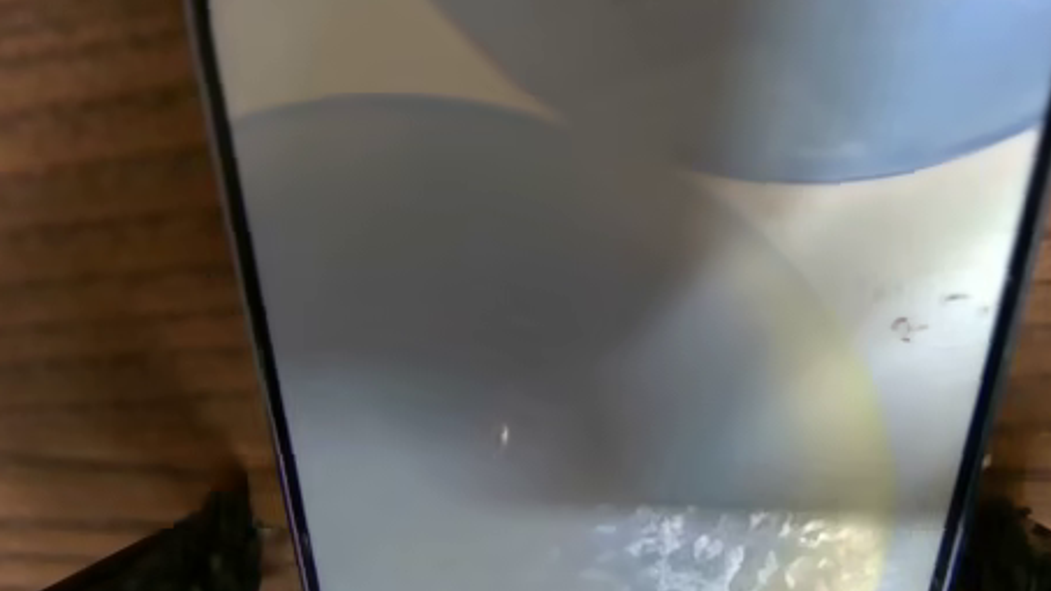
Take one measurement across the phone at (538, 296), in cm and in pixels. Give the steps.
Physical span ~ 8.1 cm
Edges: (246, 296), (1022, 296)
Span in the image = 1022 - 246 = 776 px
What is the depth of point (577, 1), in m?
0.066
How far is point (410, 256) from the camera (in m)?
0.075
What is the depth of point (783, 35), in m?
0.066
